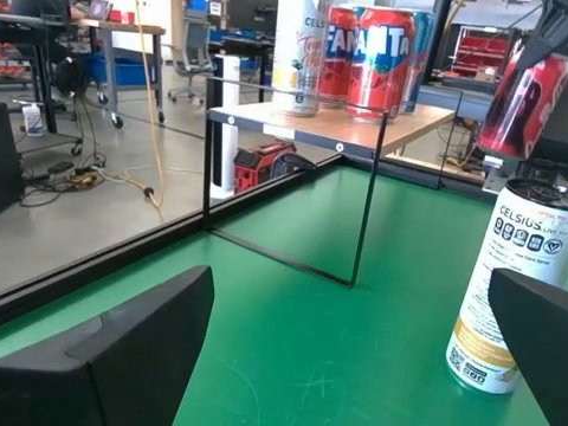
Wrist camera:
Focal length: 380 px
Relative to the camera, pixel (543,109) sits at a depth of 40.6 centimetres.
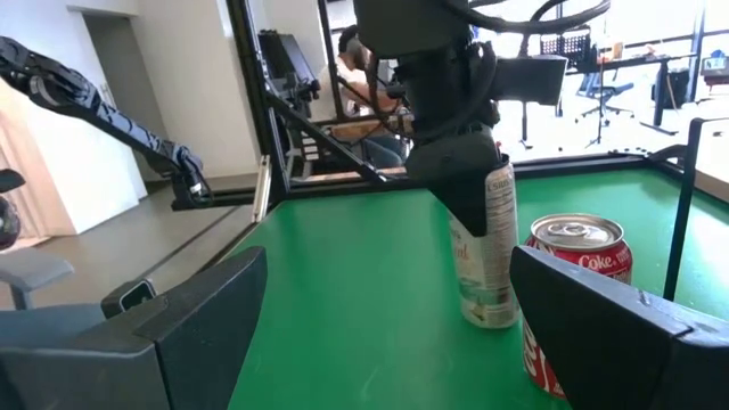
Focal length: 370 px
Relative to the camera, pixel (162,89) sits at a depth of 410.2 centimetres.
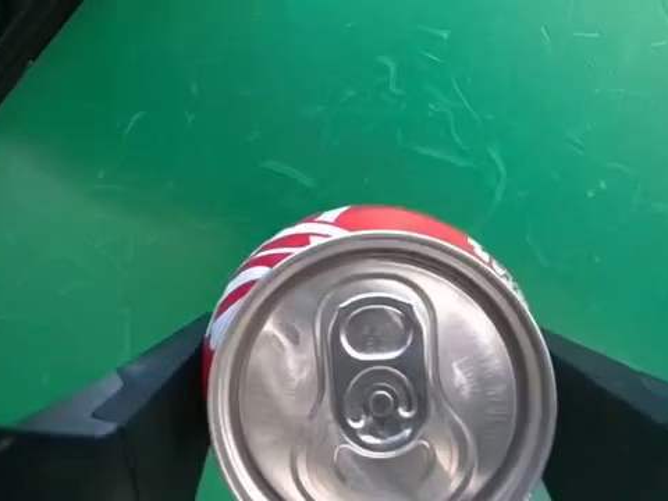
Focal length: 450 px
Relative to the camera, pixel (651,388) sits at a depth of 7.0 centimetres.
